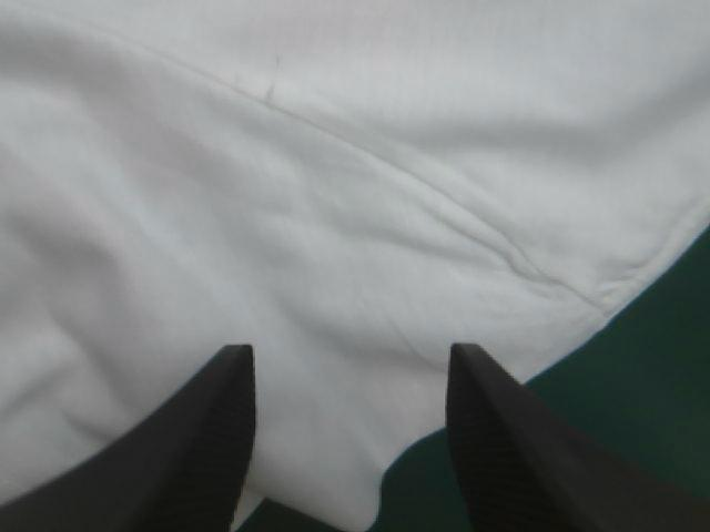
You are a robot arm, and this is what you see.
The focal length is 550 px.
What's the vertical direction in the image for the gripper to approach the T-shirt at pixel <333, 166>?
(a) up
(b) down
(a) up
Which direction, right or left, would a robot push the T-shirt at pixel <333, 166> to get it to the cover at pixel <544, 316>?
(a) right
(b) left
(a) right
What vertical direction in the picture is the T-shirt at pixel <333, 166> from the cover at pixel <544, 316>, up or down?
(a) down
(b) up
(b) up
